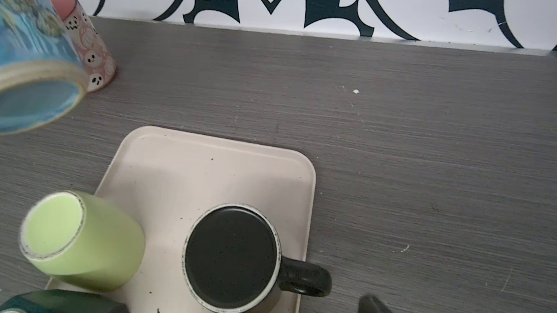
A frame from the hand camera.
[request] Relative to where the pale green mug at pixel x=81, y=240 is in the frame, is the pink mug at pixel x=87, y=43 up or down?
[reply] up
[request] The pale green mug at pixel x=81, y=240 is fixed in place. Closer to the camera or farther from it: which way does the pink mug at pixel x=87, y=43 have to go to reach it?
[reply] closer
